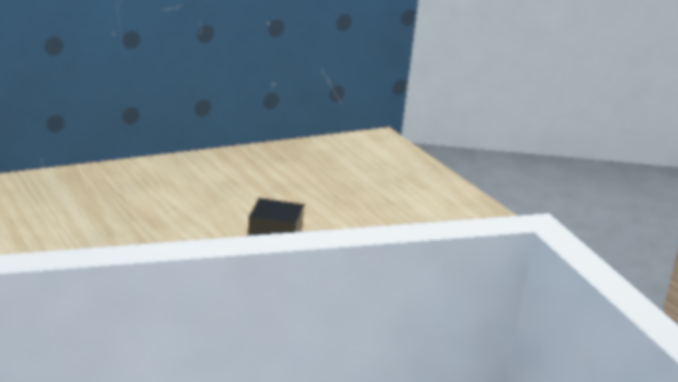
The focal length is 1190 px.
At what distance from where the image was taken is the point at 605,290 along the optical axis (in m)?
0.434

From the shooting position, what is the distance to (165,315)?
0.433 m

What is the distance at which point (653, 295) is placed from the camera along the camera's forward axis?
2726 mm

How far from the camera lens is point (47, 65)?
75.7 centimetres
